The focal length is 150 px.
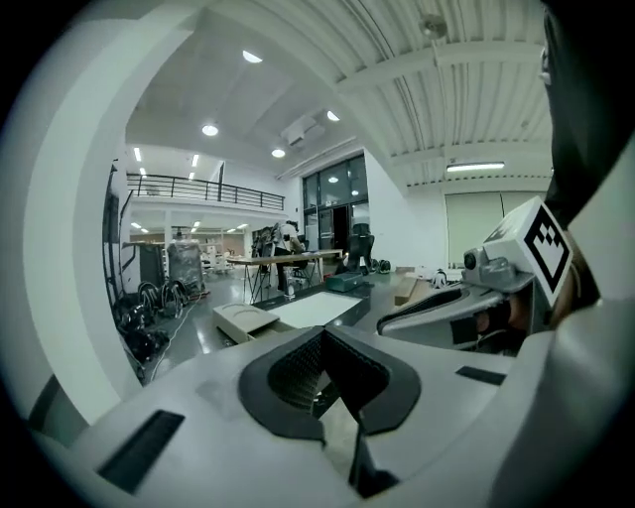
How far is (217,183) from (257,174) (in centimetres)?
183.2

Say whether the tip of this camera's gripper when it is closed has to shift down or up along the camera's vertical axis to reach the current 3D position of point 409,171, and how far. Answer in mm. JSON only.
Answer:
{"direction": "up", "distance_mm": 1921}

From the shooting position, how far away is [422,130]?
4.938 feet

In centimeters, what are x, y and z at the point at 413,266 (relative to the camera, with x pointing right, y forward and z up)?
(273.4, 386.5, -39.9)

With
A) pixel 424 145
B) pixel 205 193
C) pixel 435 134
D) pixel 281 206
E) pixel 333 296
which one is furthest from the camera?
pixel 281 206

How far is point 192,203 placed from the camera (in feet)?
13.93

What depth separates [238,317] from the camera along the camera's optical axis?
15.88 inches

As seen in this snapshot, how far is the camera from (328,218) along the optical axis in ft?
19.58

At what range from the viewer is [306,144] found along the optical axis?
5.17 metres

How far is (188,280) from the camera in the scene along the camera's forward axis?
206.6cm

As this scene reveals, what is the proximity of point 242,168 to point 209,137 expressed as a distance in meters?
1.88

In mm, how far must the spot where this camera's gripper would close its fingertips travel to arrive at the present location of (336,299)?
705

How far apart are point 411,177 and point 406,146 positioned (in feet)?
4.72

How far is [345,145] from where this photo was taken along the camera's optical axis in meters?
4.54

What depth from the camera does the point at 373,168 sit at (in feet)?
13.81

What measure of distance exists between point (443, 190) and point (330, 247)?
4.33m

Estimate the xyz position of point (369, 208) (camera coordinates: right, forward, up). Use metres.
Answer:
(1.623, 4.486, 1.393)

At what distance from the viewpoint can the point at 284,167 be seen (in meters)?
6.42

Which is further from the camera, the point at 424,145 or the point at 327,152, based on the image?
the point at 327,152

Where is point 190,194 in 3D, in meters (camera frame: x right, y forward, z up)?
(-4.930, 4.507, 2.238)

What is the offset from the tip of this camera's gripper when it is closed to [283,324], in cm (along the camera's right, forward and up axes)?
(-11.3, 30.4, -16.4)

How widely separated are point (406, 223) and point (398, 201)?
684 millimetres

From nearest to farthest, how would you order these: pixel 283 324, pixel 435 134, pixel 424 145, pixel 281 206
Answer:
1. pixel 283 324
2. pixel 435 134
3. pixel 424 145
4. pixel 281 206

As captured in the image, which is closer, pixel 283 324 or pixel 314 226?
pixel 283 324

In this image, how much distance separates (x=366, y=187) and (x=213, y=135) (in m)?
5.94

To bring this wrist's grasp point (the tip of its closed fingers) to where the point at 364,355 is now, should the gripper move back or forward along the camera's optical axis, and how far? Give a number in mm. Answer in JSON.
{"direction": "back", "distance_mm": 46}

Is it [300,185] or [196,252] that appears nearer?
[196,252]
